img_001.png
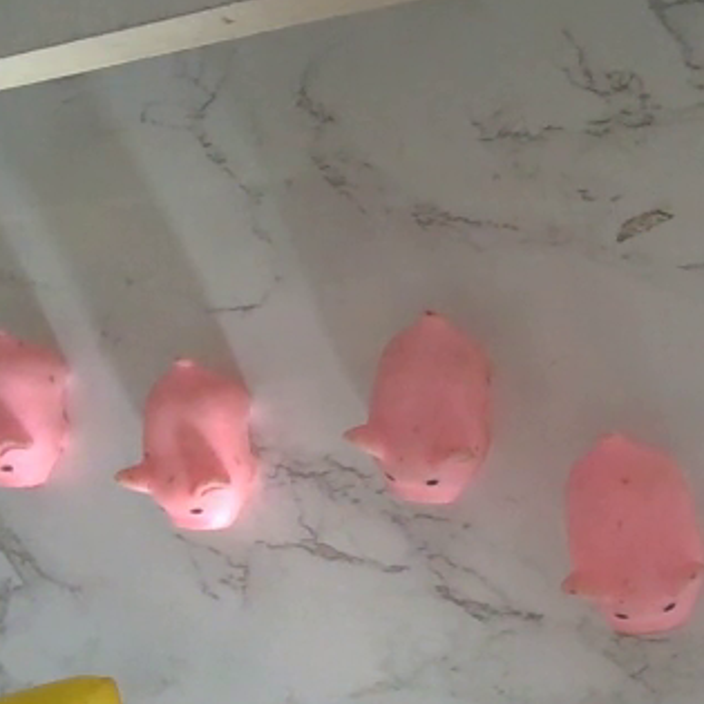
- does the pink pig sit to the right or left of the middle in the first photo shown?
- right
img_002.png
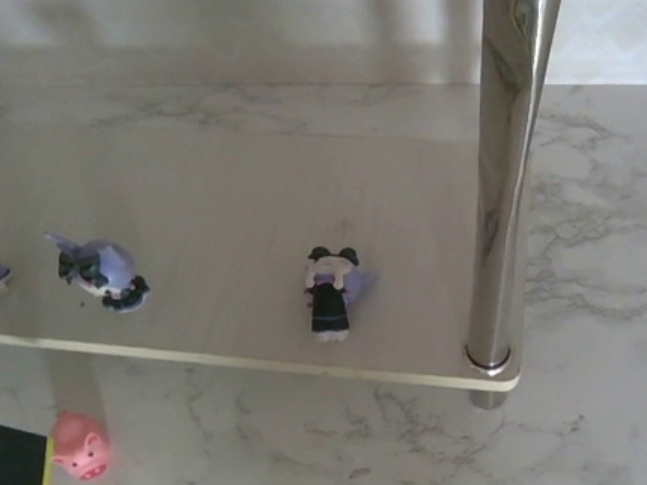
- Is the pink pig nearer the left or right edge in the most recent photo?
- left
